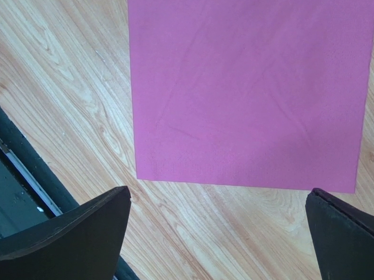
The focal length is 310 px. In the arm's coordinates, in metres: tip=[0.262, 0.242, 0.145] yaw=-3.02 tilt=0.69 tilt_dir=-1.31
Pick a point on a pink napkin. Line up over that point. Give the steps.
Pink napkin: at (252, 82)
Where the gripper would land: (235, 149)
Error right in the image ≈ 0.015 m
Error up in the image ≈ 0.059 m
Image right, in the arm's axes = (cos(yaw), sin(yaw)) = (cos(-3.02), sin(-3.02)) = (-0.993, -0.121)
Image up, in the arm's axes = (-sin(yaw), cos(yaw)) = (0.121, -0.993)
Move = error right * image right + error up * image up = 0.015 * (-0.993, -0.121) + 0.059 * (0.121, -0.993) = (-0.008, -0.060) m
Target = tip + move = (0.262, 0.242) + (-0.008, -0.060) = (0.254, 0.182) m
Distance to move = sqrt((-0.008)^2 + (-0.060)^2) = 0.061 m
Lined up before moving (within 0.02 m)? 0.061 >= 0.02, so no
